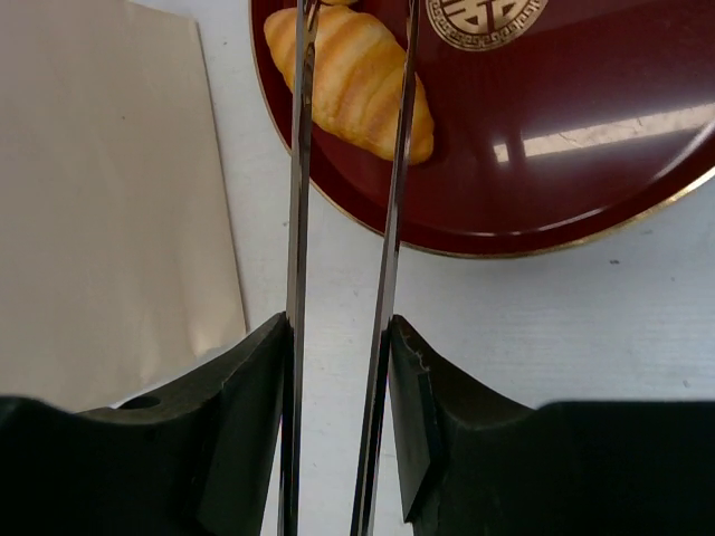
Looking at this frame, how far are the fingertips from the ridged golden croissant at pixel x=359, y=55? (in centimetres) Round it. Close to 16 centimetres.
Is the dark red plate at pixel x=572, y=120 inside 40 centimetres of the manipulator's finger tips? Yep
